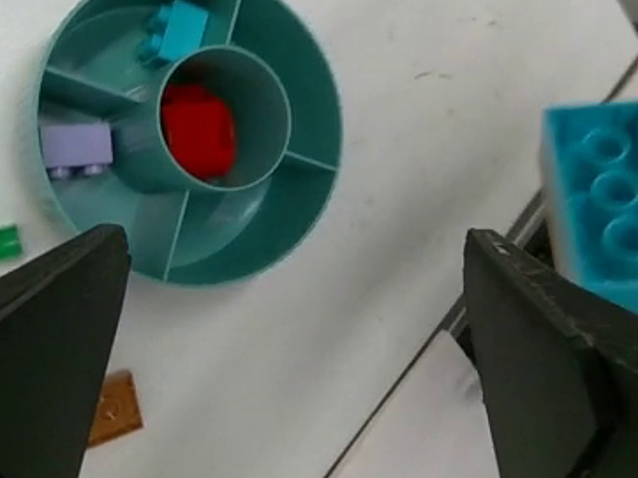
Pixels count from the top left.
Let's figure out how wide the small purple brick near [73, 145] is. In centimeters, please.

2.0 cm

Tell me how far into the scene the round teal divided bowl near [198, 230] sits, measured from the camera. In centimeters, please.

38.9 cm

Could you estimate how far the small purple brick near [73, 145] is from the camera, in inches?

12.6 in

